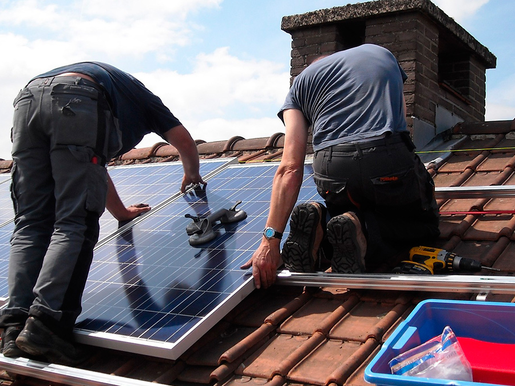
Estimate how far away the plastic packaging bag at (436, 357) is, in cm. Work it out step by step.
Edges: (388, 364), (470, 364)
Physical size ≈ 25.9 cm
Apparent size = 470 - 388 = 82 px
Focal length ≈ 620 px
Depth = focal length * physical size / apparent size = 620 * 25.9 / 82 = 195.8 cm
